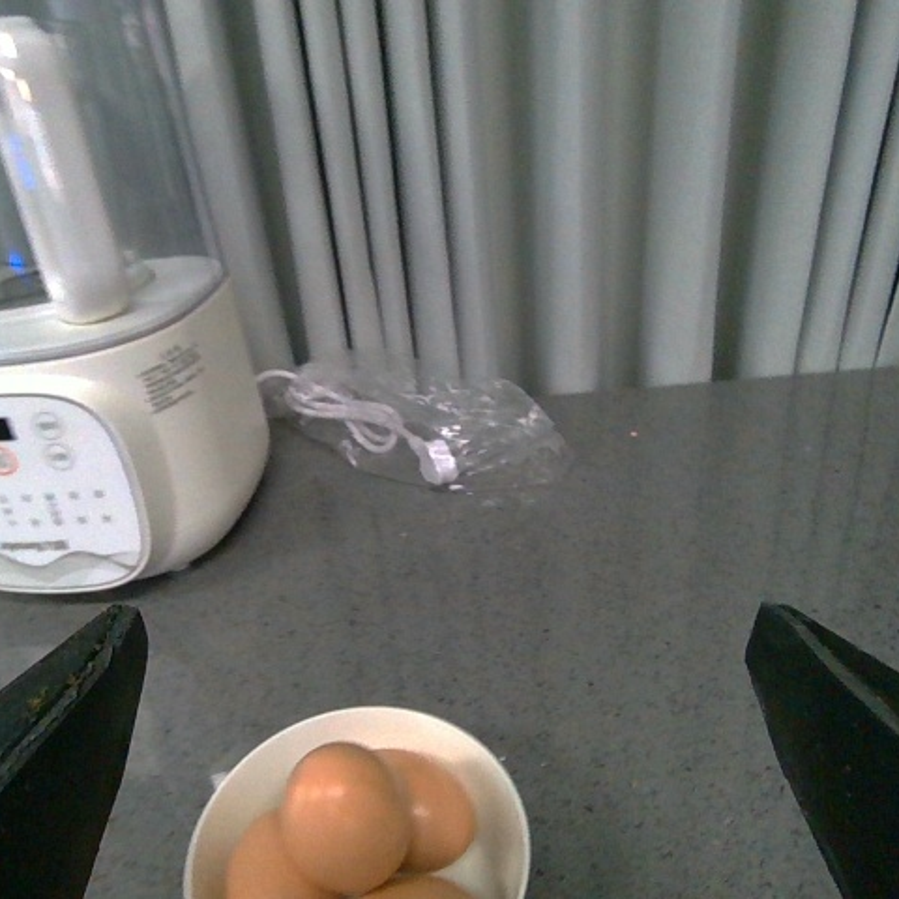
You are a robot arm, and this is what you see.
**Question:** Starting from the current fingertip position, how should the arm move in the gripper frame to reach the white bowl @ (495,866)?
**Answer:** right: 1.4 in, down: 7.4 in, forward: 3.2 in

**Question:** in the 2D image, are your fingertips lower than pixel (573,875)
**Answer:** no

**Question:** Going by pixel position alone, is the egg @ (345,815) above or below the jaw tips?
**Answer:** below

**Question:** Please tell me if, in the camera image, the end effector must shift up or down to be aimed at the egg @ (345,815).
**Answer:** down

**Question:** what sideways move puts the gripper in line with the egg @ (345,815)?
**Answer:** left: 0.6 in

